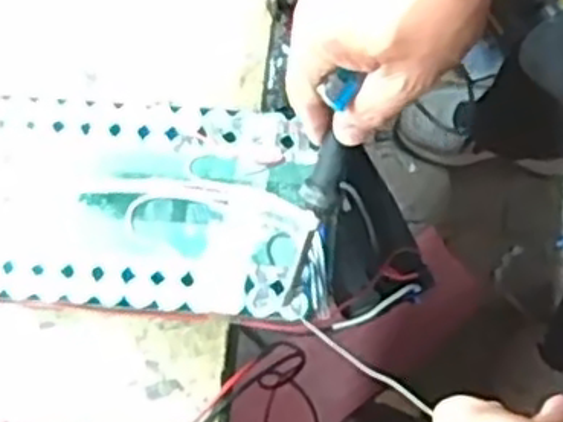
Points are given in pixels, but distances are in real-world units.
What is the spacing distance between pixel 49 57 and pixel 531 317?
0.855 meters

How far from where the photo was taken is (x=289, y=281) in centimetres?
55.8

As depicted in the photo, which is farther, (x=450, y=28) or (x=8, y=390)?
(x=8, y=390)

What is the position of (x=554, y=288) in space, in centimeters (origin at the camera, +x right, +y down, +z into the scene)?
(39.0, 11.1, 131.0)

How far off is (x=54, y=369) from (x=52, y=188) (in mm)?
128

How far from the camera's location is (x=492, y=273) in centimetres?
135.4

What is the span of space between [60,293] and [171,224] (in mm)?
79

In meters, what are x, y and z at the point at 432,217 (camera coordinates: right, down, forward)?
(0.224, 0.009, 1.365)

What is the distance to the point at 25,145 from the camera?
59.2cm

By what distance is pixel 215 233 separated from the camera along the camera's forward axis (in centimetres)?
56.8

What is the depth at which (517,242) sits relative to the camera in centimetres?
135.3

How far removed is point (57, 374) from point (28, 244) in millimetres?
100

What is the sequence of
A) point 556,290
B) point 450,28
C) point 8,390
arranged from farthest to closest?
point 556,290
point 8,390
point 450,28

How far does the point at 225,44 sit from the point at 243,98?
0.043m

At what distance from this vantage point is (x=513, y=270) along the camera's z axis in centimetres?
132.8

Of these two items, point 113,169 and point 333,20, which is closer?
point 333,20

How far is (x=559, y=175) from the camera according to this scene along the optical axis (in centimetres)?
134.8

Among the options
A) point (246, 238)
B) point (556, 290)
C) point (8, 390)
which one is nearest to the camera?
point (246, 238)

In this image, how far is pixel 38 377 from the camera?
2.053 feet

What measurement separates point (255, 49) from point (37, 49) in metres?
0.156

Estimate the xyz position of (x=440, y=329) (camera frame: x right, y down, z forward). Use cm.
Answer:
(23.5, 17.6, 137.1)

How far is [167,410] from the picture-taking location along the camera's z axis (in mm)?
615

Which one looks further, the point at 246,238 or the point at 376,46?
the point at 246,238
